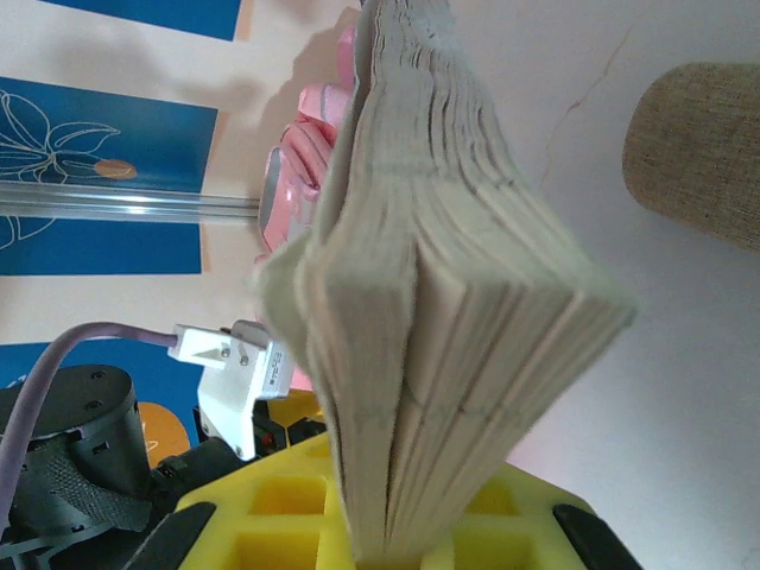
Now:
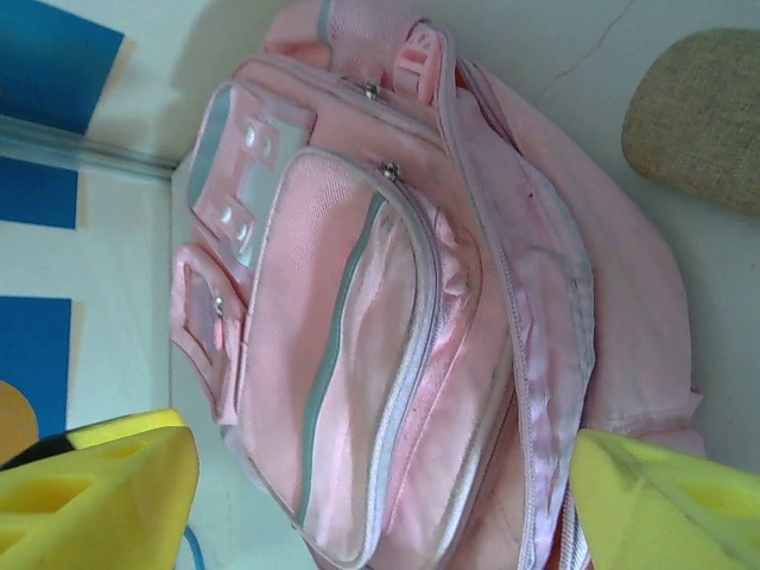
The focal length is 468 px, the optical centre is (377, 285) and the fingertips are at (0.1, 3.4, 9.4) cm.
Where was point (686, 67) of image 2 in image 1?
[666, 105]
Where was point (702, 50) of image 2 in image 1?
[677, 88]
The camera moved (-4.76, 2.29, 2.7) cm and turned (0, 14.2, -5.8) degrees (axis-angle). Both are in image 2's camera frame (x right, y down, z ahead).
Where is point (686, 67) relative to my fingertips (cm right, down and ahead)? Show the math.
Same point in image 1: (666, 105)
Lens distortion: small
Corrected for the turn = (666, 105) rotated by (0, -14.2, 5.8) degrees = (539, 146)
Parallax in x = 539 - 686 = -147 px
Pixels from centre = 539 - 377 = 162 px
Depth = (focal length * move right - pixels from centre * move ahead) / parallax = (468 * (-4.76) - 162 * 2.7) / (-147) = (-2227.68 - 437.4) / (-147) = -2665.08 / (-147) = 18.1 cm
Right of the camera ~ 12.1 cm
Down from the camera ~ -8.6 cm
Offset = (right, down, depth) - fingertips = (12.1, -8.6, 18.1) - (0.1, 3.4, 9.4) = (12.0, -12.0, 8.7) cm
Would closing now pinch that exact spot? no
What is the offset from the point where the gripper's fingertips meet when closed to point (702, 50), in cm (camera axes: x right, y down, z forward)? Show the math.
Same point in image 1: (677, 88)
Lens distortion: small
Corrected for the turn = (677, 88) rotated by (0, -14.2, 5.8) degrees = (549, 133)
Parallax in x = 549 - 702 = -153 px
Pixels from centre = 549 - 377 = 172 px
Depth = (focal length * move right - pixels from centre * move ahead) / parallax = (468 * (-4.76) - 172 * 2.7) / (-153) = (-2227.68 - 464.4) / (-153) = -2692.08 / (-153) = 17.6 cm
Right of the camera ~ 12.4 cm
Down from the camera ~ -8.9 cm
Offset = (right, down, depth) - fingertips = (12.4, -8.9, 17.6) - (0.1, 3.4, 9.4) = (12.3, -12.3, 8.2) cm
Would closing now pinch that exact spot? no
